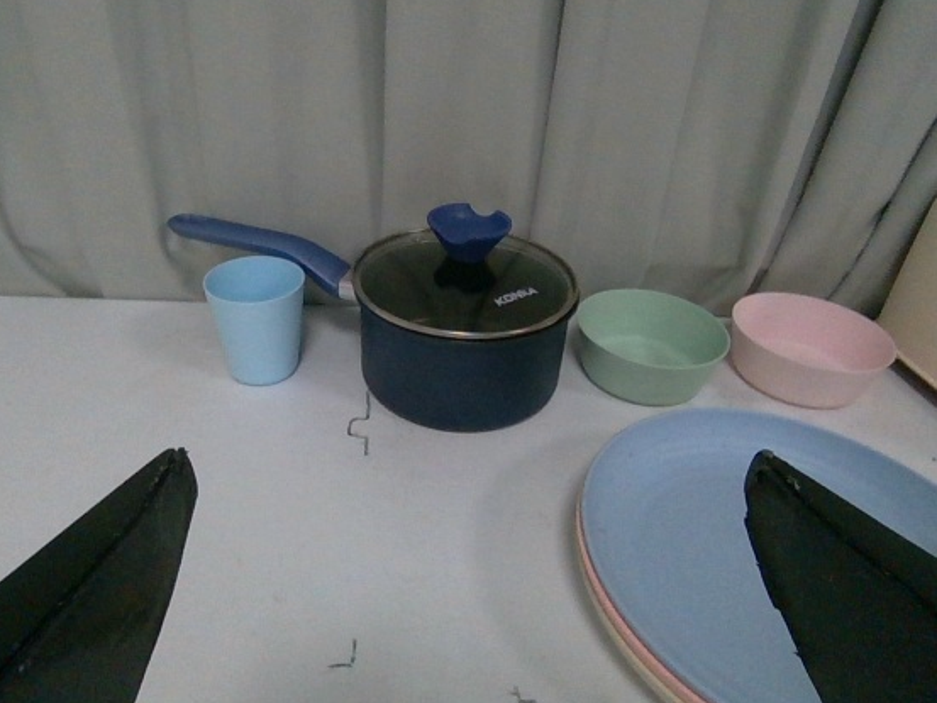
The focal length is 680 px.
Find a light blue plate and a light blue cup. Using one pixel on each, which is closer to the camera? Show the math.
Light blue plate: at (663, 488), depth: about 44.2 cm
Light blue cup: at (261, 332), depth: about 51.1 cm
Compare the depths: 44.2 < 51.1
Answer: light blue plate
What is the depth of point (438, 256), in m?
0.535
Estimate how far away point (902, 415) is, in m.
0.531
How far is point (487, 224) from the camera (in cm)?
49.5
